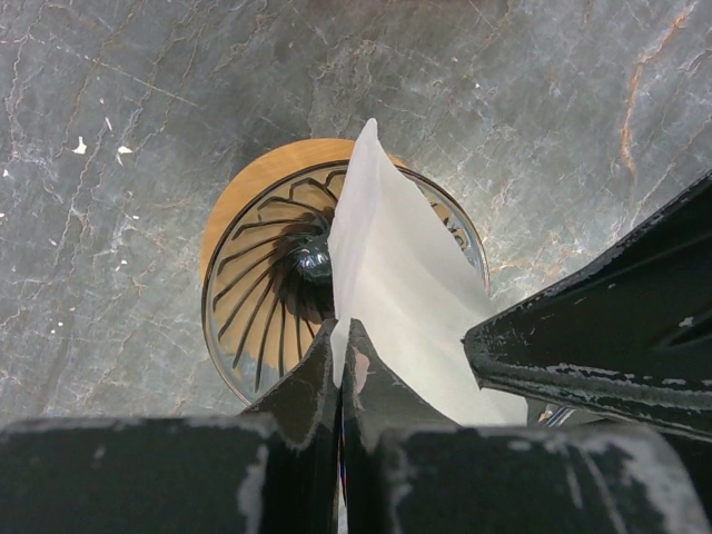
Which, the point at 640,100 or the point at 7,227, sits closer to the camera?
the point at 7,227

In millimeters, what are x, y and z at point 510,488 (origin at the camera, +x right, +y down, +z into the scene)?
(10, 14, 31)

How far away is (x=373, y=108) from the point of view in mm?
321

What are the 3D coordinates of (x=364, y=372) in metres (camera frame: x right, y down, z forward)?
(0.002, 0.021, 0.098)

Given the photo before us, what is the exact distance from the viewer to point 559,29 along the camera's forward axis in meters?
0.33

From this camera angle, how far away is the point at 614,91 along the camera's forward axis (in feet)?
1.16

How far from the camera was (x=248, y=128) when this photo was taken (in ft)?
1.01

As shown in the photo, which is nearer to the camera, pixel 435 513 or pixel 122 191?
pixel 435 513

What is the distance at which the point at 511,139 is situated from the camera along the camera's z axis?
34.7 cm

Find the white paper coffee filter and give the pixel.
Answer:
[392, 279]

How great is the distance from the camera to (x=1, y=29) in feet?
0.86

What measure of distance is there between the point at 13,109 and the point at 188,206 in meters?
0.11

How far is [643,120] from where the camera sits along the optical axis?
36.6cm

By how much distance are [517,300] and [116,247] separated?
0.978 ft

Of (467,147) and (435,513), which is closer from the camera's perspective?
(435,513)

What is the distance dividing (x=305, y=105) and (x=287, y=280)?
14.1 centimetres

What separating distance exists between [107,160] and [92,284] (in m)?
0.08

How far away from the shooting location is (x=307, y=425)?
70mm
